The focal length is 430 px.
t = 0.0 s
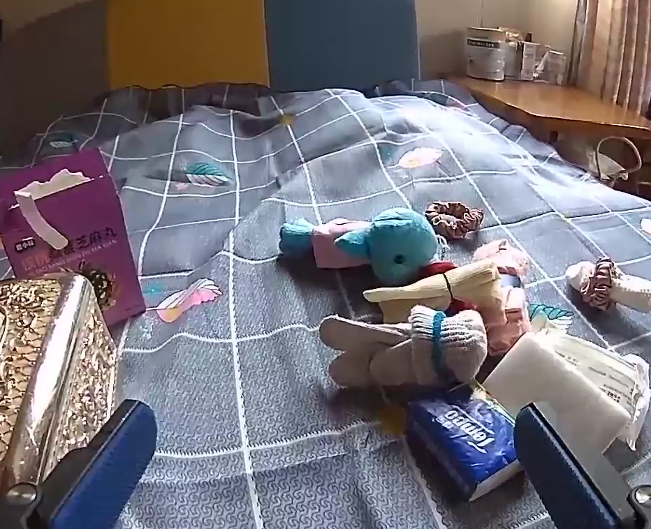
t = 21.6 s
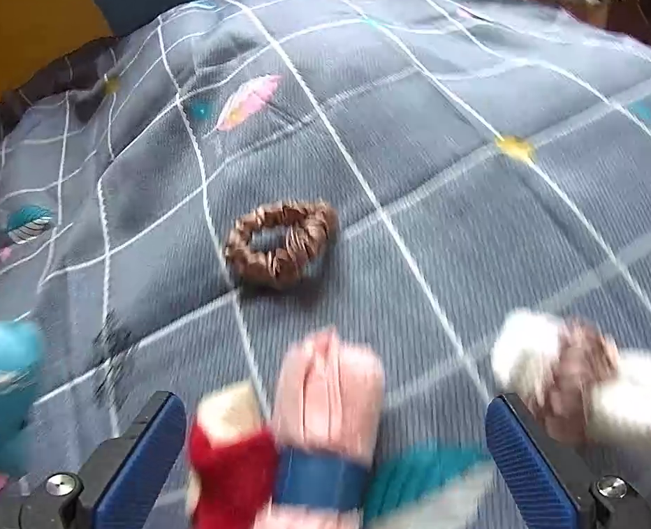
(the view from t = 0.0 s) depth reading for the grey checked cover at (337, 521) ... 215 mm.
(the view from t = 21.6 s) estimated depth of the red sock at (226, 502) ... 171 mm.
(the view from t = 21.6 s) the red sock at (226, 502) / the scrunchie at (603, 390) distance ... 171 mm.
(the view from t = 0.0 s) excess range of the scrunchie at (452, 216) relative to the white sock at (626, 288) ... 155 mm.
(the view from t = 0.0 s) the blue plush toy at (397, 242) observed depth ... 373 mm.
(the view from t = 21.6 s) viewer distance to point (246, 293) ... 265 mm.
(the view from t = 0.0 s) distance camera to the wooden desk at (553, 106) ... 962 mm.
